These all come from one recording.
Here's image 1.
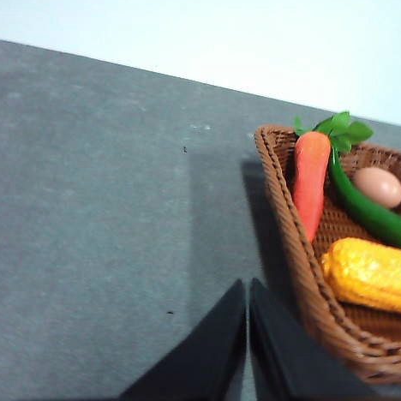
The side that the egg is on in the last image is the right.
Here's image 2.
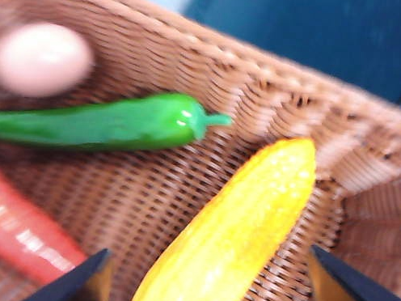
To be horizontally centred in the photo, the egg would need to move right.
